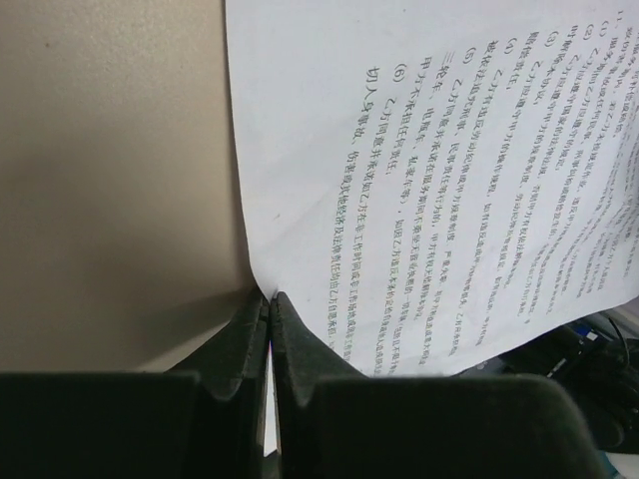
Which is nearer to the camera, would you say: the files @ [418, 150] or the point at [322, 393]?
the point at [322, 393]
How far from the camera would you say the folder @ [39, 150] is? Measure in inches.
2.8 inches
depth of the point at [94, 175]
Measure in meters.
0.081 meters
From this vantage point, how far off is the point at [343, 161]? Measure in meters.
0.126 meters
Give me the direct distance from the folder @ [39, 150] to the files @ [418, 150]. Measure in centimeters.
10.8 centimeters
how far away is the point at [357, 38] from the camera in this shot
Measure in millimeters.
104 millimeters
